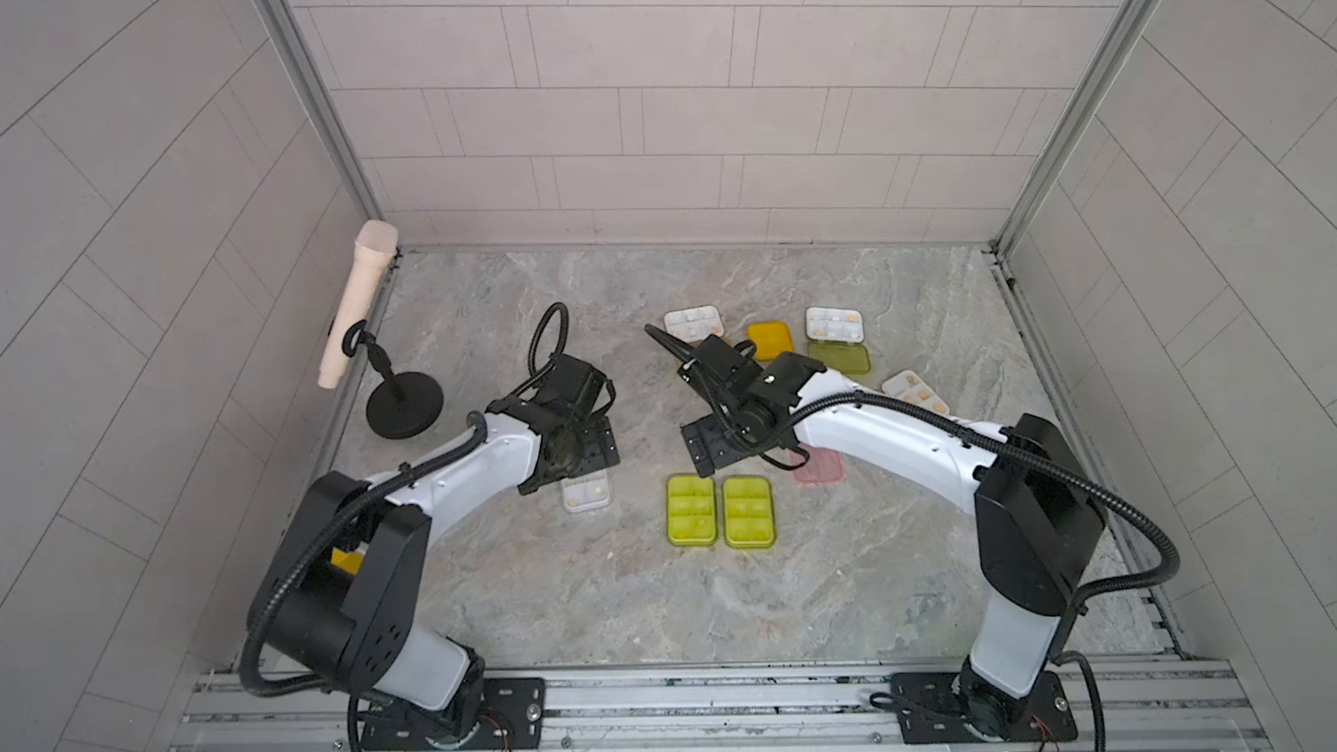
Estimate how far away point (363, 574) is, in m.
0.434
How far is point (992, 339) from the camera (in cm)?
108.9
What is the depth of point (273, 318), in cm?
90.0
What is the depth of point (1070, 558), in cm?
46.2
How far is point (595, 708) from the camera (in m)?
0.751
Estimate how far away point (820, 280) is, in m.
1.187
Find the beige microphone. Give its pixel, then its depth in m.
(376, 241), 0.794 m
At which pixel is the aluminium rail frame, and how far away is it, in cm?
(596, 716), 74.3 cm
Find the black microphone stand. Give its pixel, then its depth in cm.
(407, 399), 101.3 cm
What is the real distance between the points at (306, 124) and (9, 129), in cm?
45.7
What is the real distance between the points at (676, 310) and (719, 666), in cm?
54.7
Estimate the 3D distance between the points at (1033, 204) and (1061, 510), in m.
0.829
